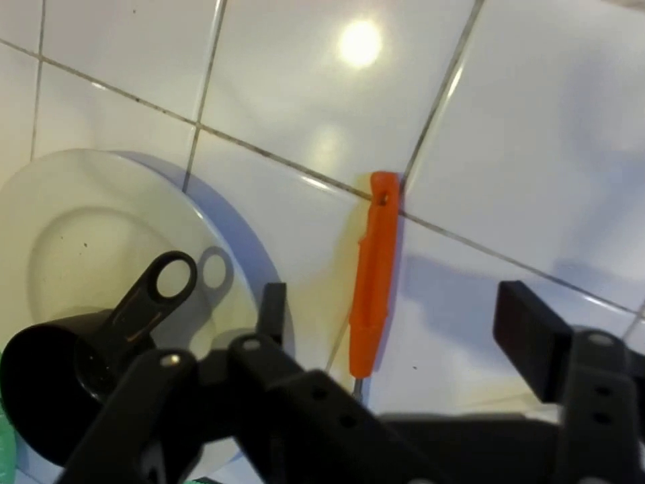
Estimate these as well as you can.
[request] How far off is the plate at (70, 262) from whoever took this picture?
[reply] 30.0 centimetres
[request] How far apart, point to point, are pixel (281, 195) and pixel (138, 309)?
[reply] 9.0 centimetres
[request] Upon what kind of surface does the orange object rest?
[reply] On white tiles
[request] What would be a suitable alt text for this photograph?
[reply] A black gripper is positioned above a tiled surface with an orange-handled utensil and a plate holding a black cup.
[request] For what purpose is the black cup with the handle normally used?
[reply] Measuring or scooping ingredients
